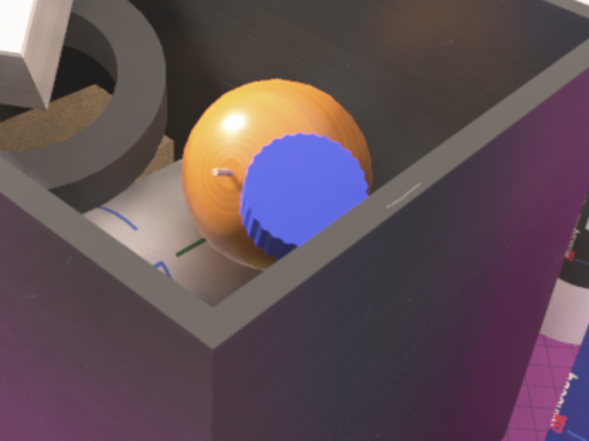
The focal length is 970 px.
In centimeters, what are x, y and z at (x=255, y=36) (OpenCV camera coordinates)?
(-1.8, -8.3, 43.7)

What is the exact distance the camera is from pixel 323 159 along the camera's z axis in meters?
0.321

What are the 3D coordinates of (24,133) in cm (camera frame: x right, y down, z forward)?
(-12.9, -4.2, 46.1)

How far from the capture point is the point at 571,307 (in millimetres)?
497

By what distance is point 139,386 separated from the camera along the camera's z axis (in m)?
0.233

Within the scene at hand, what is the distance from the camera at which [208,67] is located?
1.540ft

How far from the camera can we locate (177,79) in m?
0.491

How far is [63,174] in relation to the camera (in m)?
0.366

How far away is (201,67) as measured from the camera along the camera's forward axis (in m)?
0.473

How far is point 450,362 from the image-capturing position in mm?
336

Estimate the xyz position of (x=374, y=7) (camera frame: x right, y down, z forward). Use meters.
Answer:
(0.031, -0.084, 0.383)

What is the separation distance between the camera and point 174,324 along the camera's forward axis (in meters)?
0.207
